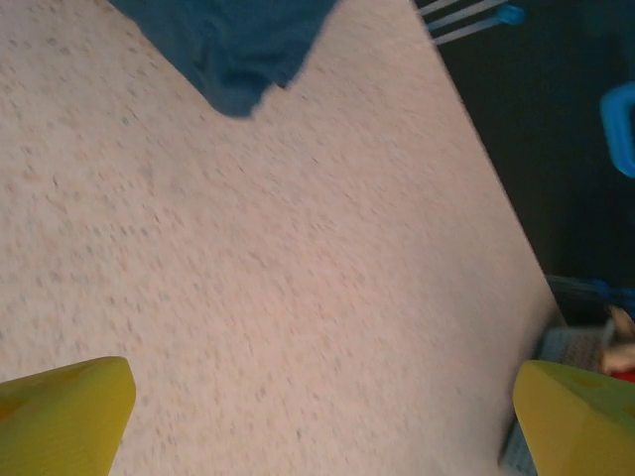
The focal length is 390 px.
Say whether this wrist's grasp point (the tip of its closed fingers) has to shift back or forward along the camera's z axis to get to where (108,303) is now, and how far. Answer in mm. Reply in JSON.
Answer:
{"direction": "forward", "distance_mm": 144}

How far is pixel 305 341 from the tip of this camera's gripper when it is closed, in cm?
25.7

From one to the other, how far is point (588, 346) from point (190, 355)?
2.125ft

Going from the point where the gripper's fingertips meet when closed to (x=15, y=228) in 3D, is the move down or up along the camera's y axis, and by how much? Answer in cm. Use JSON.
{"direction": "up", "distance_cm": 3.9}

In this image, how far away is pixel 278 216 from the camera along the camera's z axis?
314mm

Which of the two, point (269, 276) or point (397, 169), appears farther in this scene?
point (397, 169)

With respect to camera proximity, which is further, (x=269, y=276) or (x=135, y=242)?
(x=269, y=276)

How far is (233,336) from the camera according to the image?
0.970 feet

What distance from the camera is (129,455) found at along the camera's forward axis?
251 millimetres

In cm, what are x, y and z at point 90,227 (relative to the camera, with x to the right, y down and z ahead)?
(-13.5, -0.6, 22.8)

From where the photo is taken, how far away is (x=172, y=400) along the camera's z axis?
0.267 m

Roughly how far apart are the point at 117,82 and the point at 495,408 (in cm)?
66.9

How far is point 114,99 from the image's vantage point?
0.231 meters

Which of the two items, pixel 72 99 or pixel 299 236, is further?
pixel 299 236

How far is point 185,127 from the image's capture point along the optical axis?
0.260 metres

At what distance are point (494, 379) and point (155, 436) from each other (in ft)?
1.718

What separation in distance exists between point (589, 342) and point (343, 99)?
0.591 m

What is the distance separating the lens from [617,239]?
542mm

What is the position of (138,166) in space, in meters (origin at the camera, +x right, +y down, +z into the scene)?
(-0.113, -0.045, 0.242)

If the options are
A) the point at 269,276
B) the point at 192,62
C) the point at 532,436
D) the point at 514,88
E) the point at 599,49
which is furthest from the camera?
the point at 514,88

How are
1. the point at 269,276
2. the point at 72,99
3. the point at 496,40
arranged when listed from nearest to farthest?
the point at 72,99
the point at 269,276
the point at 496,40

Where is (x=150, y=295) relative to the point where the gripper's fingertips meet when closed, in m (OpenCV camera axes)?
(-0.111, 0.004, 0.160)

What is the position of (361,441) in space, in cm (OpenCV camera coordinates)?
(4.6, 21.5, 40.3)

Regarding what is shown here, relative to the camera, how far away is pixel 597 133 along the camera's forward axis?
42.7 cm

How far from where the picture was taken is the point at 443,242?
476 mm

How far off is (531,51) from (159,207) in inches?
15.26

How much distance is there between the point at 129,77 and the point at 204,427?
0.247 meters
